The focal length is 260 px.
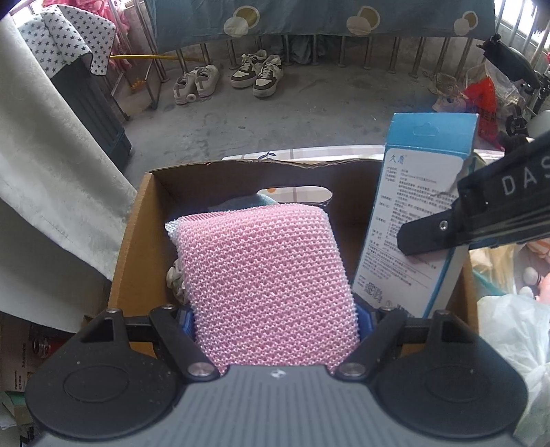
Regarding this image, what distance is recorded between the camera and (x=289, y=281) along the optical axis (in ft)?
0.368

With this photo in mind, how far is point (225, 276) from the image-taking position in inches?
4.33

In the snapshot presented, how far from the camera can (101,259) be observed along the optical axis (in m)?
0.602

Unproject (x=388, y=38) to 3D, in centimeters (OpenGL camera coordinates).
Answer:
(62.7, 109.7, -101.7)

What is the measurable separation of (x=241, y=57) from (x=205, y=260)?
5.116 ft

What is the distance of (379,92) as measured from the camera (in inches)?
43.53

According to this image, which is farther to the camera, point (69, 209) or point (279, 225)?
point (69, 209)

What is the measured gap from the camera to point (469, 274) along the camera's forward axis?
155 millimetres

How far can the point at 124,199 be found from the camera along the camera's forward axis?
0.749 m

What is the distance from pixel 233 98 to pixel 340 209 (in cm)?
114.6

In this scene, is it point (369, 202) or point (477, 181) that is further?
point (369, 202)

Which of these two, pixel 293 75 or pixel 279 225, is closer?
pixel 279 225

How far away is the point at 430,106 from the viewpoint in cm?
104.4

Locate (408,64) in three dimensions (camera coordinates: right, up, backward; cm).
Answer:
(80.2, 103.6, -115.2)

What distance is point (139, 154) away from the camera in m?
1.054

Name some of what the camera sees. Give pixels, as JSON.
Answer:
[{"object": "pink mesh sponge", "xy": [268, 285]}]

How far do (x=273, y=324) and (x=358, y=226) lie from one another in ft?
0.696
